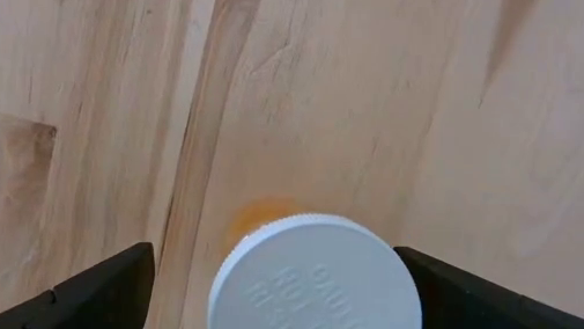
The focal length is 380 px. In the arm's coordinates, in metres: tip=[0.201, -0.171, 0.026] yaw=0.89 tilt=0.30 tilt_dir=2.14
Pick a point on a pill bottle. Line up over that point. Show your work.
Pill bottle: at (313, 307)
Where the gripper would land: (279, 265)
Offset right in the picture ≈ 0.001 m
Offset up in the picture ≈ -0.001 m
Picture right, in the arm's axes = (cos(yaw), sin(yaw)) = (cos(0.89), sin(0.89)) = (0.629, 0.777)
Picture up, in the arm's axes = (-sin(yaw), cos(yaw)) = (-0.777, 0.629)
Move = offset right × picture right + offset up × picture up = 0.001 × (0.629, 0.777) + (-0.001) × (-0.777, 0.629) = (0.001, 0.000) m
Target = tip + move = (0.201, -0.171) + (0.001, 0.000) = (0.202, -0.171) m
Distance to move = √(0.001² + 0.000²) = 0.001 m
Already lined up (within 0.02 m)? 0.001 < 0.02, so yes
